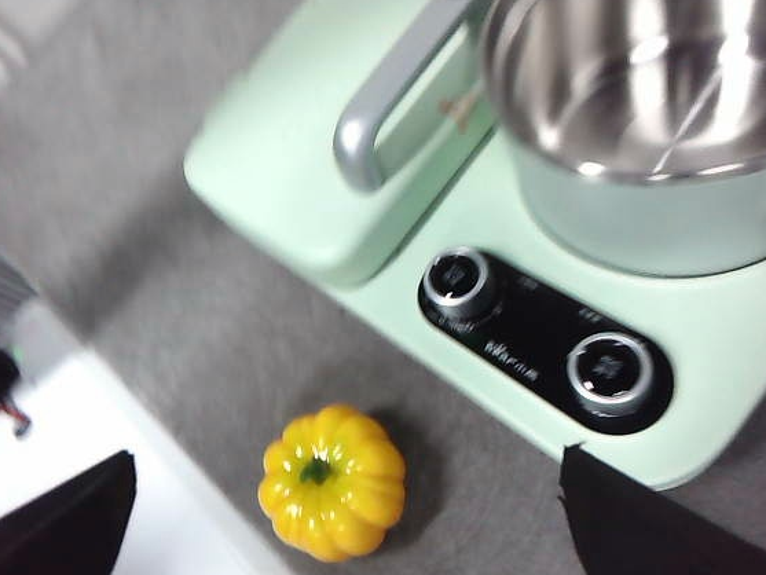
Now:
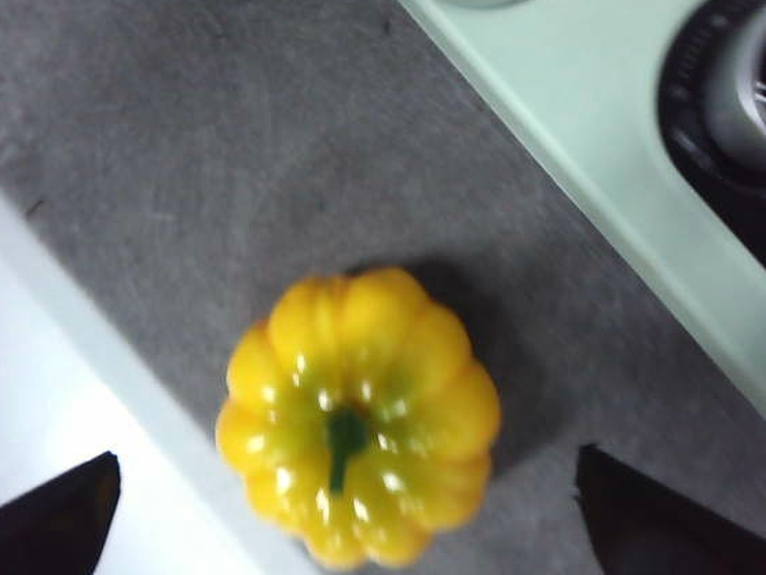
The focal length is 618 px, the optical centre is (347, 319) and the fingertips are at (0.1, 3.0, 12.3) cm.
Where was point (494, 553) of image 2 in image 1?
out of view
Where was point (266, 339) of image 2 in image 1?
[281, 441]
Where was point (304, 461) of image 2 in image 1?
[298, 490]
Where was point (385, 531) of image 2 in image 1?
[343, 525]
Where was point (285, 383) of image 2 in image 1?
[289, 455]
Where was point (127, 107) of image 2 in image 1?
[226, 372]
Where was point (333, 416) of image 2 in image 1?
[310, 465]
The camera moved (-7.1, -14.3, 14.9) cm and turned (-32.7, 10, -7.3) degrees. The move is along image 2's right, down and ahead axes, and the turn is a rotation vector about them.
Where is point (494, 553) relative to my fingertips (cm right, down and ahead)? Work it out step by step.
In image 1: out of view, so can't triangulate
Depth ≈ 21.0 cm
Right of the camera = (x − centre x) × depth ÷ focal length = (494 − 347) × 21.0 ÷ 618 = 5.0 cm
Down from the camera = (y − centre y) × depth ÷ focal length = (553 − 319) × 21.0 ÷ 618 = 8.0 cm
From the fingertips = (right, down, depth) − fingertips = (5.0, 8.0, 21.0) − (0.1, 3.0, 12.3) = (4.9, 5.0, 8.7) cm
Between the fingers? no
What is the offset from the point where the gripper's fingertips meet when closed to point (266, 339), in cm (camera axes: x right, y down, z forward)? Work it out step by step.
In image 1: (281, 441)
Lens distortion: small
With the camera's turn undone = (281, 441) rotated by (32.7, -10, 7.3) degrees = (166, 54)
Parallax in y = 54 − 339 = -285 px
Pixels from centre = 54 − 319 = -265 px
Depth = (focal length × move down − pixels from centre × move ahead) ÷ parallax = (618 × (-14.3) − (-265) × 14.9) ÷ (-285) = (-8837.4 − (-3948.5)) ÷ (-285) = -4888.9 ÷ (-285) = 17.2 cm
Right of the camera = (x − centre x) × depth ÷ focal length = (266 − 347) × 17.2 ÷ 618 = -2.3 cm
Down from the camera = (y − centre y) × depth ÷ focal length = (339 − 319) × 17.2 ÷ 618 = 0.6 cm
From the fingertips = (right, down, depth) − fingertips = (-2.3, 0.6, 17.2) − (0.1, 3.0, 12.3) = (-2.4, -2.4, 4.9) cm
Between the fingers? no
